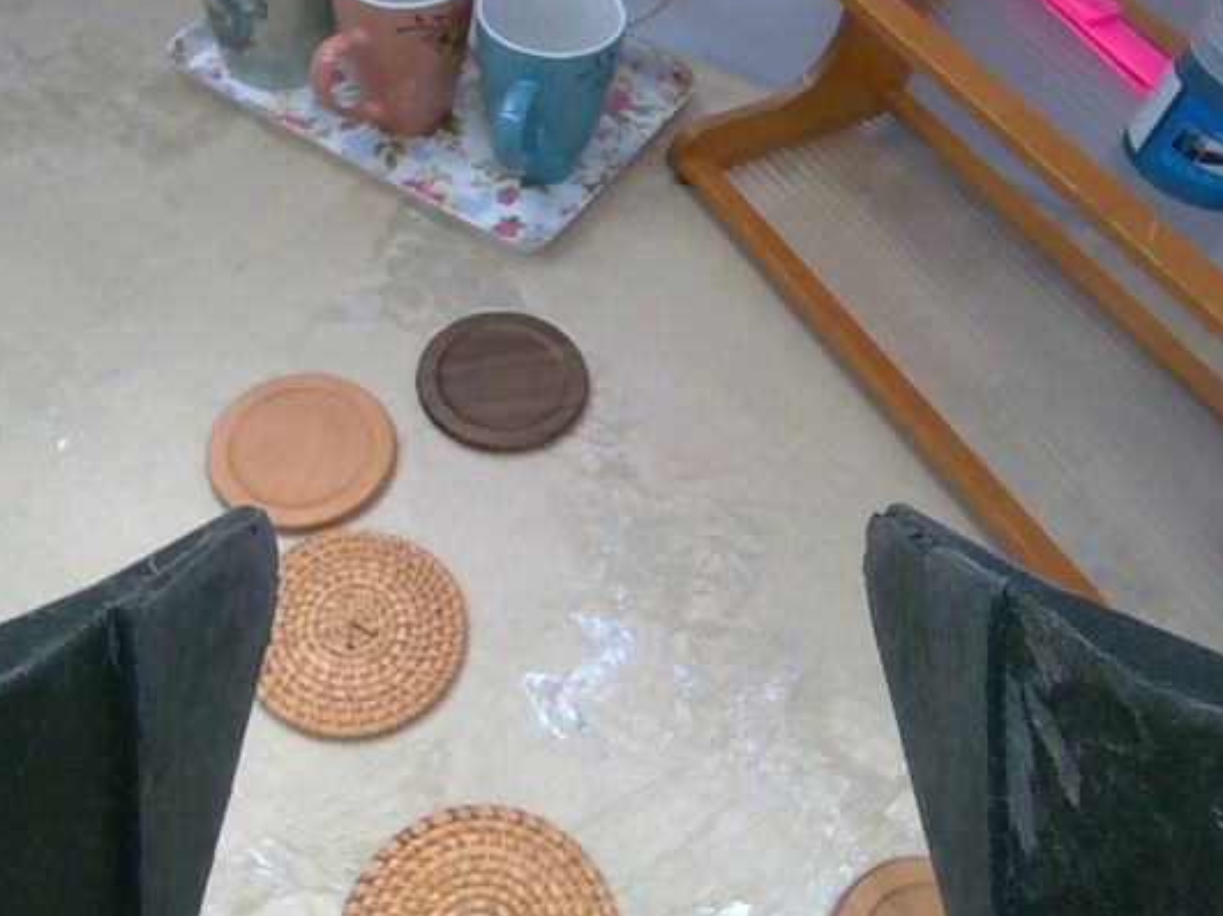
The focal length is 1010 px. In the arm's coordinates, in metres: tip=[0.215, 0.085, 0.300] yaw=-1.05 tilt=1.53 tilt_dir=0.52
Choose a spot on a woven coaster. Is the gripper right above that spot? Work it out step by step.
Woven coaster: at (478, 889)
Spot straight below the gripper: (524, 907)
Error right in the picture: about -0.018 m
Error up in the picture: about 0.007 m
Picture right, in the arm's axes = (cos(yaw), sin(yaw)) = (cos(-1.05), sin(-1.05)) = (0.498, -0.867)
Picture up, in the arm's axes = (-sin(yaw), cos(yaw)) = (0.867, 0.498)
Move = error right * picture right + error up * picture up = -0.018 * (0.498, -0.867) + 0.007 * (0.867, 0.498) = (-0.003, 0.019) m
Target = tip + move = (0.215, 0.085) + (-0.003, 0.019) = (0.212, 0.104) m
Length of the move = sqrt((-0.003)^2 + 0.019^2) = 0.019 m
Lined up (within 0.02 m)? 0.019 < 0.02, so yes
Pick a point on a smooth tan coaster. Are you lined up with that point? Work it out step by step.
Smooth tan coaster: at (891, 884)
Spot straight below the gripper: (524, 907)
Error right in the picture: about 0.148 m
Error up in the picture: about 0.012 m
Picture right, in the arm's axes = (cos(yaw), sin(yaw)) = (cos(-1.05), sin(-1.05)) = (0.498, -0.867)
Picture up, in the arm's axes = (-sin(yaw), cos(yaw)) = (0.867, 0.498)
Move = error right * picture right + error up * picture up = 0.148 * (0.498, -0.867) + 0.012 * (0.867, 0.498) = (0.084, -0.122) m
Target = tip + move = (0.215, 0.085) + (0.084, -0.122) = (0.299, -0.037) m
Length of the move = sqrt(0.084^2 + (-0.122)^2) = 0.148 m
Lined up (within 0.02 m)? 0.148 >= 0.02, so no
